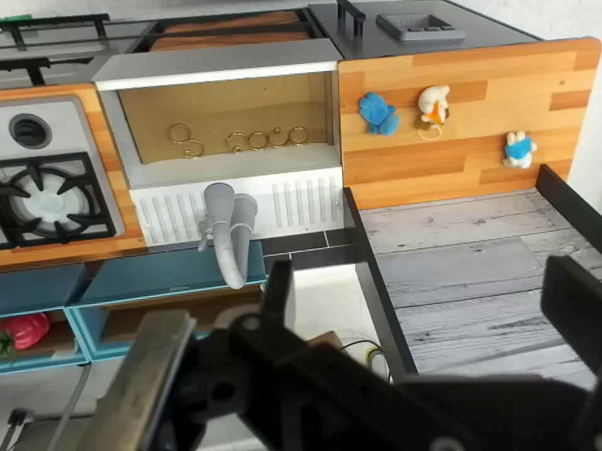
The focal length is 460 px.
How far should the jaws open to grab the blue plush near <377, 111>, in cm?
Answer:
Approximately 4.6 centimetres.
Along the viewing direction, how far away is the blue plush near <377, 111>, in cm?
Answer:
Close to 66.7 centimetres.
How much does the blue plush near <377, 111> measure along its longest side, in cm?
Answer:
I'd say 6.8 centimetres.
